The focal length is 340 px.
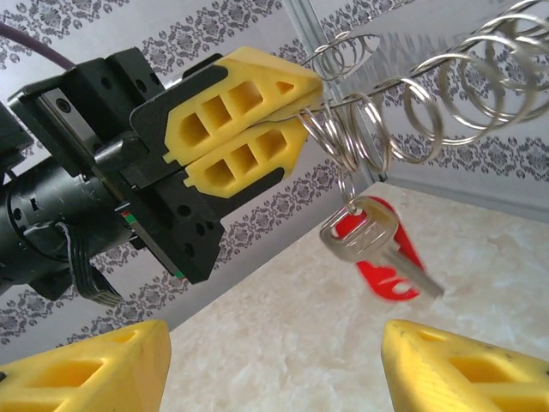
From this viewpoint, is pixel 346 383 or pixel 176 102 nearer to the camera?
pixel 176 102

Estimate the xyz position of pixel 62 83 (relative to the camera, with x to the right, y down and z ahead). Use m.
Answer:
(-0.085, -0.050, 0.133)

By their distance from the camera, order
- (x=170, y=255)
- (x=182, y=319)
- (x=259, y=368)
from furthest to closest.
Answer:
1. (x=182, y=319)
2. (x=259, y=368)
3. (x=170, y=255)

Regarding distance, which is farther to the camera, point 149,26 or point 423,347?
point 149,26

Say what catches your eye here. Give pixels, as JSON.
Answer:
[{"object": "keyring", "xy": [358, 233]}, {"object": "red key", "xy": [383, 276]}]

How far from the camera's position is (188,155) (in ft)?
0.415

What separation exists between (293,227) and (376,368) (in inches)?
17.58

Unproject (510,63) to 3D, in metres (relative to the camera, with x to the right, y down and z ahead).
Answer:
(0.297, -0.183, 0.420)

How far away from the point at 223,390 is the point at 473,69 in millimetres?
591

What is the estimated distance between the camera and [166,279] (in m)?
0.749

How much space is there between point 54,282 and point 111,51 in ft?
1.837

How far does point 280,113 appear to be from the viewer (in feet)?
0.420

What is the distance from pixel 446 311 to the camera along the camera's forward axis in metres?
0.427

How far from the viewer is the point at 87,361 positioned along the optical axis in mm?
70

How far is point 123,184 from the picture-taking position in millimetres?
130

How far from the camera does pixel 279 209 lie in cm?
80.2

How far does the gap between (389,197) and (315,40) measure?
1.213 ft

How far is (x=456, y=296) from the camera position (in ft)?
1.432
